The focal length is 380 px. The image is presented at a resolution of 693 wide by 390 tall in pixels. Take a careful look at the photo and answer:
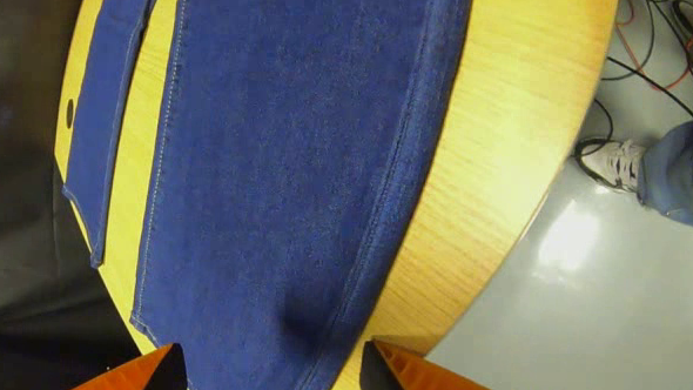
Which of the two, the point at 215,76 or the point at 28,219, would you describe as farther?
the point at 28,219

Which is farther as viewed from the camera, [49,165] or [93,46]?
[49,165]

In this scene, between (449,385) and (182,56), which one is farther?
(182,56)

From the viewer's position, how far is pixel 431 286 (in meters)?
0.130

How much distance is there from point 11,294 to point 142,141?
0.802 metres

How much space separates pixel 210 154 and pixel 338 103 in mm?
96

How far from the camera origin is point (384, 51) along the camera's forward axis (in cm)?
13.1

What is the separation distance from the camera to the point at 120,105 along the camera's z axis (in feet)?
0.984

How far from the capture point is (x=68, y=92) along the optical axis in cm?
49.6

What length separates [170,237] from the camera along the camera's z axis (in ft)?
0.799

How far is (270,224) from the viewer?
17.6cm

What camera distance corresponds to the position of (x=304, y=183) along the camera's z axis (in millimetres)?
161

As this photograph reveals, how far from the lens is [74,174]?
425 mm

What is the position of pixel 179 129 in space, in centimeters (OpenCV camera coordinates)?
(-11.0, -5.0, 22.9)

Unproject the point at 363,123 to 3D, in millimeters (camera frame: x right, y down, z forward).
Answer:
(7, -30, 141)

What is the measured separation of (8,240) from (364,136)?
889mm

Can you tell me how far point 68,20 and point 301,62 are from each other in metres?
0.687

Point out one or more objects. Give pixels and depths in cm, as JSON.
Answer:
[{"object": "wooden table", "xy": [525, 31], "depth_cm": 10.1}]
